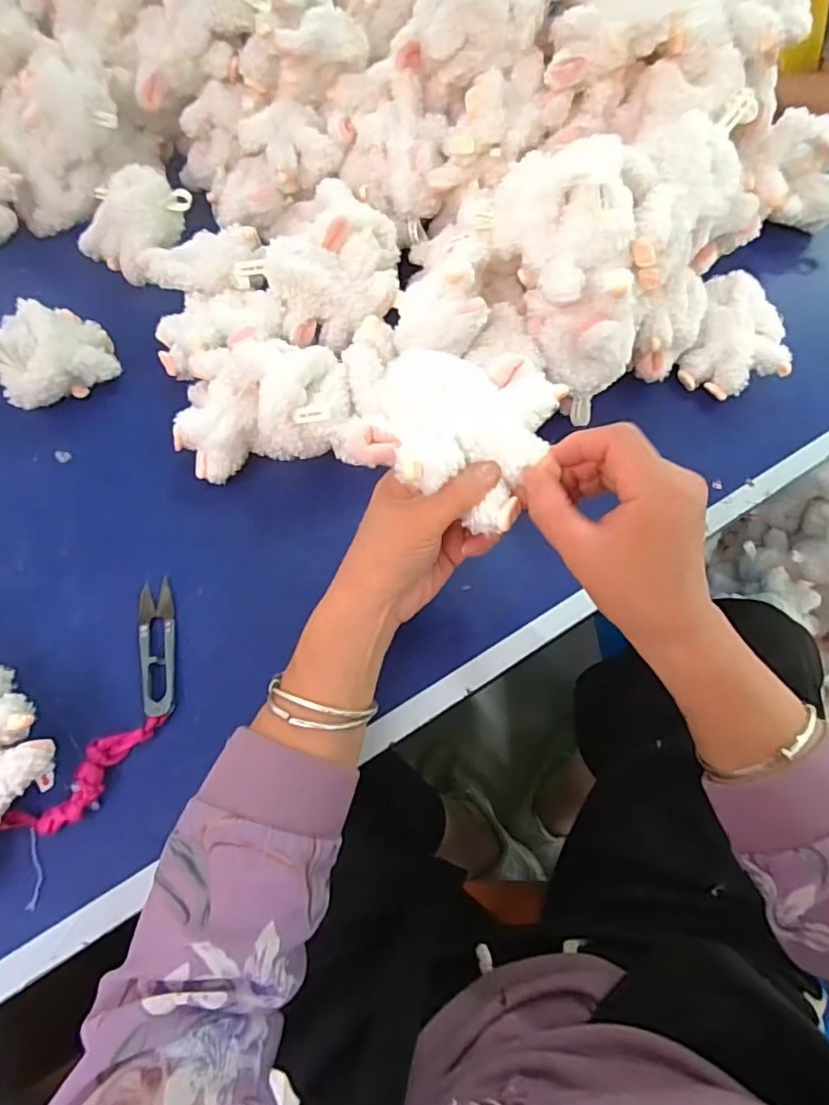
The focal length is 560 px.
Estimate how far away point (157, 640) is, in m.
0.396
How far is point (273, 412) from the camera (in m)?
0.419
